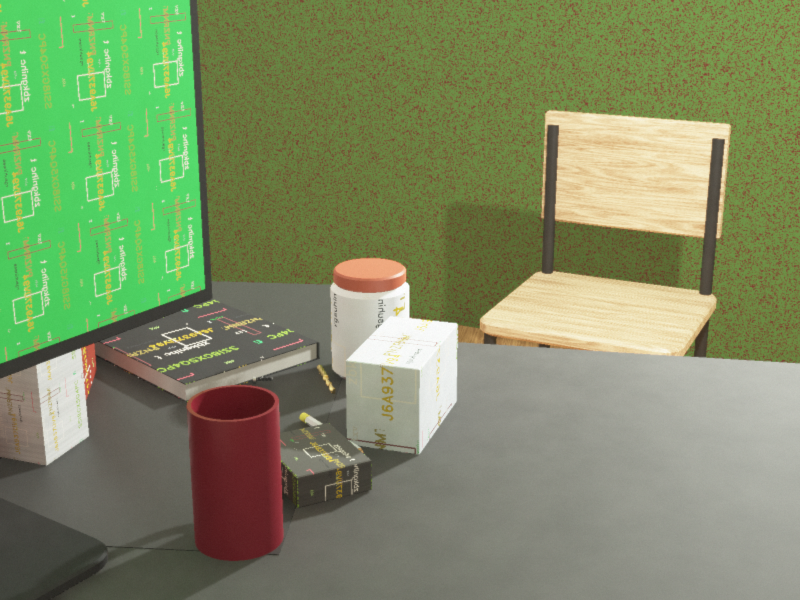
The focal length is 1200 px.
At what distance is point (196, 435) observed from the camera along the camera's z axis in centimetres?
86.6

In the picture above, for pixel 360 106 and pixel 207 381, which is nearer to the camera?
pixel 207 381

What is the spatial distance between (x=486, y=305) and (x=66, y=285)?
2.983 metres

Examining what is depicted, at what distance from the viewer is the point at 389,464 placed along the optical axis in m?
1.039

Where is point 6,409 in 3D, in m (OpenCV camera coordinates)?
(-0.338, 0.094, 1.030)

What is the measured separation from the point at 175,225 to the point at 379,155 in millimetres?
2891

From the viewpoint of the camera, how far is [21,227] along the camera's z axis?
2.808 feet

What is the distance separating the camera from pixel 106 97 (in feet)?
2.947

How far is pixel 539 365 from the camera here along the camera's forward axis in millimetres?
1258

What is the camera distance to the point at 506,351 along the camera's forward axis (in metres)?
1.297

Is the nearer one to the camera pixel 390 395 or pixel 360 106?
pixel 390 395

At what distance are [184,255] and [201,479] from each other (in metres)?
0.211

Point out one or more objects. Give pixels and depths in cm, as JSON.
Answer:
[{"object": "book", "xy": [206, 349], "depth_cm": 124.5}]

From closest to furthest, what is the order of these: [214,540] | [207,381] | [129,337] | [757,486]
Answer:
[214,540] < [757,486] < [207,381] < [129,337]

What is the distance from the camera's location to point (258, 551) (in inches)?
35.06

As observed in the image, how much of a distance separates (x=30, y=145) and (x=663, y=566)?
0.550 metres

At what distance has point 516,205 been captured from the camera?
12.109ft

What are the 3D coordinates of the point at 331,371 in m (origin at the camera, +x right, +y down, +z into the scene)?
(-0.071, 0.074, 1.240)
